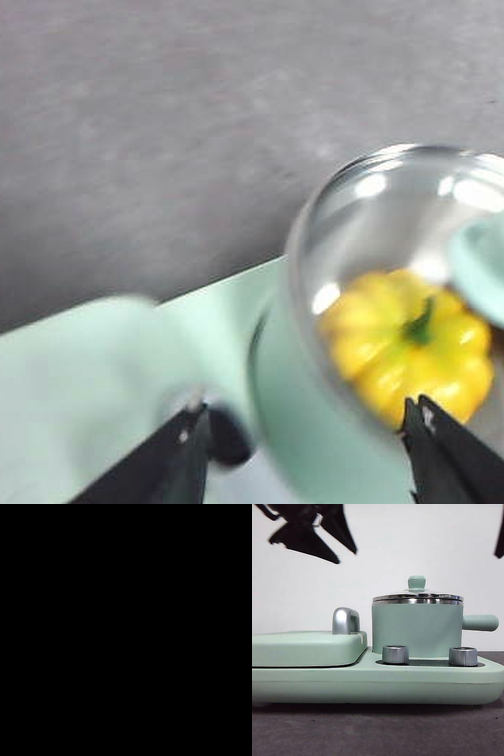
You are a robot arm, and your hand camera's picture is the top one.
The side-to-side move that centers the gripper on the pumpkin at (407, 340) is 4.0 cm to the right.
In the gripper's forward direction, the gap from the tips to the pumpkin at (407, 340) measures 12.5 cm.
